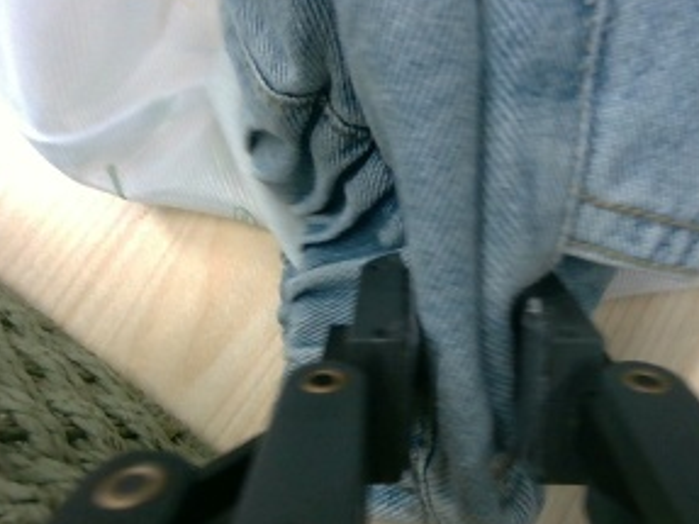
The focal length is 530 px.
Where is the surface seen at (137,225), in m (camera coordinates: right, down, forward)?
(-0.069, -0.012, 0.184)

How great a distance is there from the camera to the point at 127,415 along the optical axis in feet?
0.443

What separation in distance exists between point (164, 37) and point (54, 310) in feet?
0.313

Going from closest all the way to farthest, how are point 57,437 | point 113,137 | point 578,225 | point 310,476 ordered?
point 310,476 → point 578,225 → point 57,437 → point 113,137

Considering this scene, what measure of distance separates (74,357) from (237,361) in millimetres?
47

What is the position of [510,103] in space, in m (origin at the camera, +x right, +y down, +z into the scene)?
(0.021, -0.021, 0.067)

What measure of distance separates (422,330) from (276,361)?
0.079m

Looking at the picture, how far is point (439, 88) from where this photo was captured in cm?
6.6

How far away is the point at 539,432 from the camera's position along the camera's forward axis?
0.231 feet

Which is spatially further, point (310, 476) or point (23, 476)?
point (23, 476)

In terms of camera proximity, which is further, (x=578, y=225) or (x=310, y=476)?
(x=578, y=225)

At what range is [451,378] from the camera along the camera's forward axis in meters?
0.077

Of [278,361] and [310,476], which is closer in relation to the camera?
[310,476]

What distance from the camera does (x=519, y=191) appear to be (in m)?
0.070

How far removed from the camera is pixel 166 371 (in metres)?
0.163

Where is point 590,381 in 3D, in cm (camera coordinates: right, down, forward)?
(3.2, 1.6, 6.7)

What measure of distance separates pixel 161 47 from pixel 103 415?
106 mm

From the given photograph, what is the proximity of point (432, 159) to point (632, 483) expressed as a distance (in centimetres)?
4.4

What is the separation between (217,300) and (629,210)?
122 mm

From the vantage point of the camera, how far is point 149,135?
0.527 ft

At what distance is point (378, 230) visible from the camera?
10.1cm

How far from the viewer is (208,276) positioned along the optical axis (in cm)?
16.8

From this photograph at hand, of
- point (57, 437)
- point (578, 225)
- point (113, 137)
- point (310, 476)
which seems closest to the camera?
point (310, 476)
